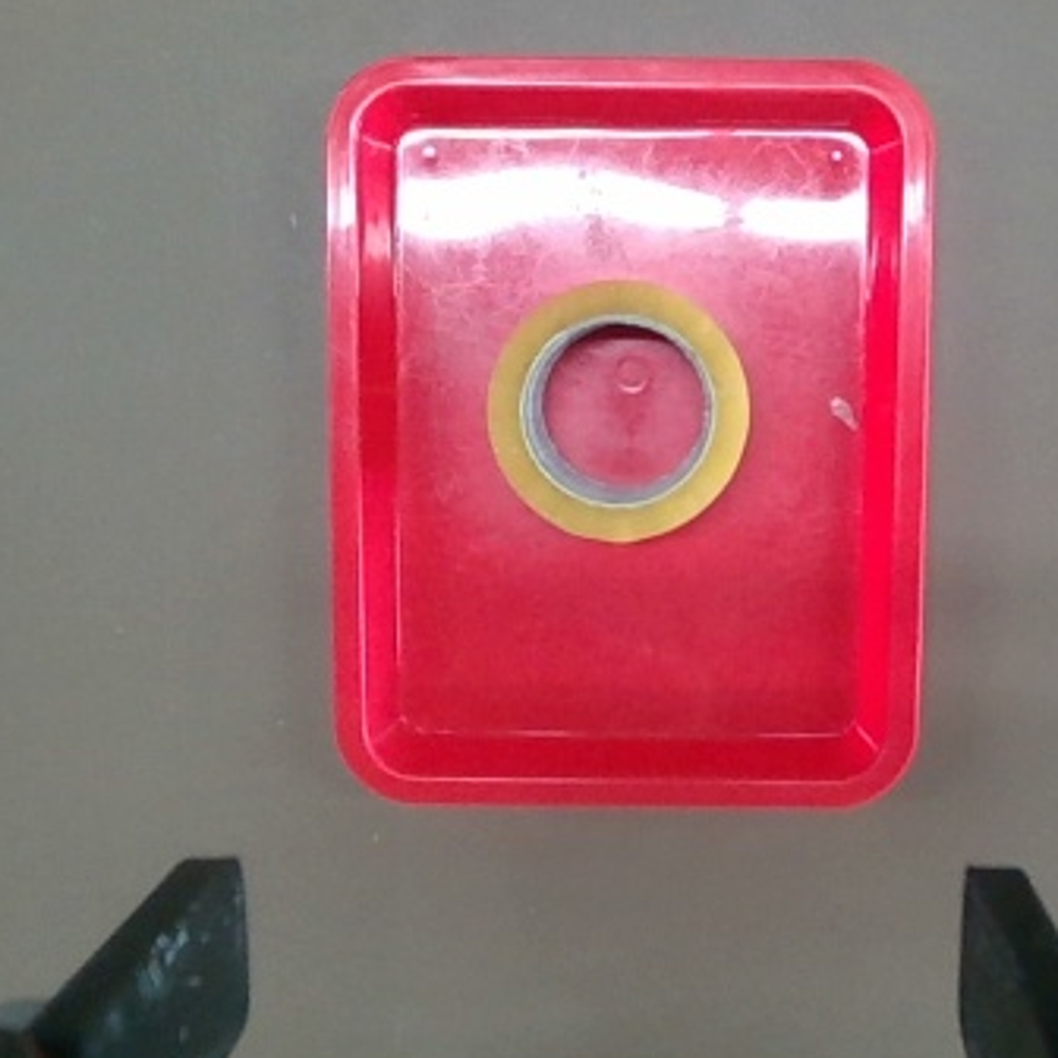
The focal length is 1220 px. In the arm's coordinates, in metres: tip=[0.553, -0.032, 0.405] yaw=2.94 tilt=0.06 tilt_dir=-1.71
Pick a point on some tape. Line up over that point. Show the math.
Tape: pixel (602, 511)
Where the gripper would land: (670, 531)
Error right in the image ≈ -0.028 m
Error up in the image ≈ 0.015 m
Image right, in the arm's axes = (cos(yaw), sin(yaw)) = (cos(2.94), sin(2.94)) = (-0.980, 0.200)
Image up, in the arm's axes = (-sin(yaw), cos(yaw)) = (-0.200, -0.980)
Move = error right · image right + error up · image up = -0.028 · (-0.980, 0.200) + 0.015 · (-0.200, -0.980) = (0.024, -0.020) m
Goal = tip + move = (0.553, -0.032) + (0.024, -0.020) = (0.577, -0.052) m
Length of the move = √(0.024² + (-0.020)²) = 0.031 m
Already lined up (within 0.02 m)? 0.031 ≥ 0.02, so no
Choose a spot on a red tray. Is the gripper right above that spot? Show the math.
Red tray: pixel (587, 618)
Where the gripper would land: (670, 531)
Error right in the image ≈ -0.040 m
Error up in the image ≈ -0.041 m
Image right, in the arm's axes = (cos(yaw), sin(yaw)) = (cos(2.94), sin(2.94)) = (-0.980, 0.200)
Image up, in the arm's axes = (-sin(yaw), cos(yaw)) = (-0.200, -0.980)
Move = error right · image right + error up · image up = -0.040 · (-0.980, 0.200) + (-0.041) · (-0.200, -0.980) = (0.047, 0.032) m
Goal = tip + move = (0.553, -0.032) + (0.047, 0.032) = (0.600, 0.000) m
Length of the move = √(0.047² + 0.032²) = 0.057 m
Lined up (within 0.02 m)? 0.057 ≥ 0.02, so no
